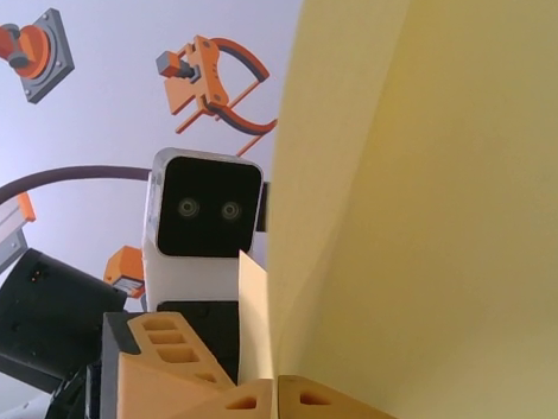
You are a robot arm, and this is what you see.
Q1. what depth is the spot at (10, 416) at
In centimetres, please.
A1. 32.5 centimetres.

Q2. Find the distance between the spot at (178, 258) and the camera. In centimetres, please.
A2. 19.6 centimetres.

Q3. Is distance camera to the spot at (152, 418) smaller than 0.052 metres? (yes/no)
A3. No.

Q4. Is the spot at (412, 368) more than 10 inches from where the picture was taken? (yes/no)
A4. No.

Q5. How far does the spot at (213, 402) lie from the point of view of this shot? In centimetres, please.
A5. 7.8 centimetres.

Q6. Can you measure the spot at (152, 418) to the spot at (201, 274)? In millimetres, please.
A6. 86 millimetres.

